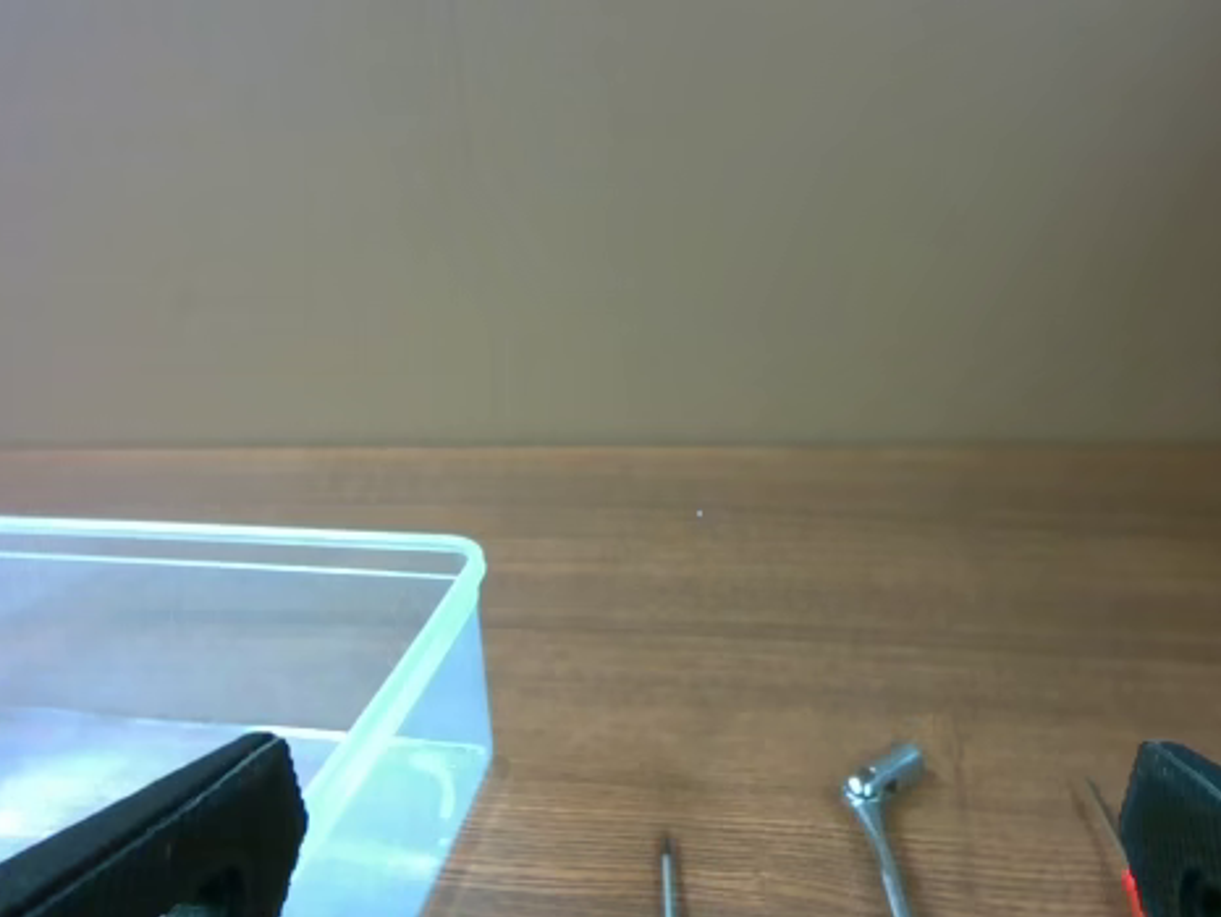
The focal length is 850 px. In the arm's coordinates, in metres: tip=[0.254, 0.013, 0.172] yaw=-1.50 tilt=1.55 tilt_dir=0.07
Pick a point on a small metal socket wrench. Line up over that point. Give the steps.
Small metal socket wrench: at (889, 774)
Going straight down, the gripper lands: below the picture
Gap right in the picture ≈ 0.059 m
Gap up in the picture ≈ 0.172 m
Picture right, in the arm's axes = (cos(yaw), sin(yaw)) = (cos(-1.50), sin(-1.50)) = (0.071, -0.997)
Picture up, in the arm's axes = (-sin(yaw), cos(yaw)) = (0.997, 0.071)
Move = gap right · picture right + gap up · picture up = 0.059 · (0.071, -0.997) + 0.172 · (0.997, 0.071) = (0.176, -0.047) m
New position = tip + move = (0.254, 0.013) + (0.176, -0.047) = (0.430, -0.034) m
Length of the move = √(0.176² + (-0.047)²) = 0.182 m
Lined up to begin with (within 0.02 m)? 0.182 ≥ 0.02, so no
